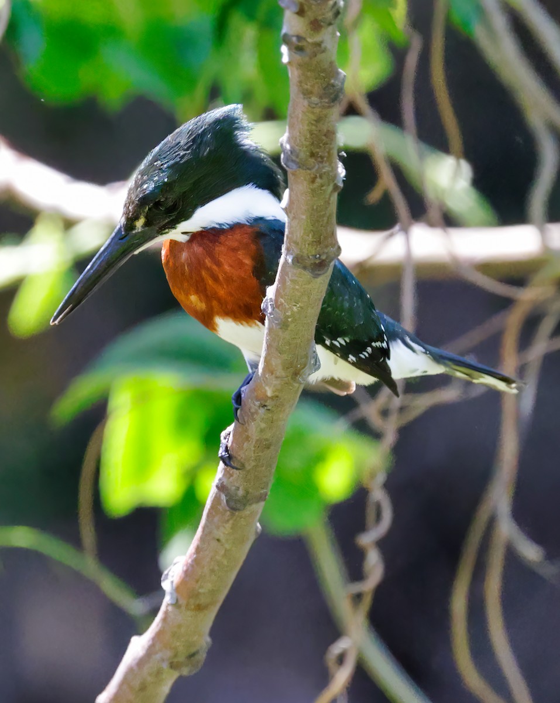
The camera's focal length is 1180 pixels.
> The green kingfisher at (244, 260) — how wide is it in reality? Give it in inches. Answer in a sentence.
Side to side, the width of the green kingfisher at (244, 260) is about 2.0 inches.
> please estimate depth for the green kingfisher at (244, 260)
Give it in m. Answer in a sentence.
The z-distance from the camera to the green kingfisher at (244, 260) is 0.351 metres.
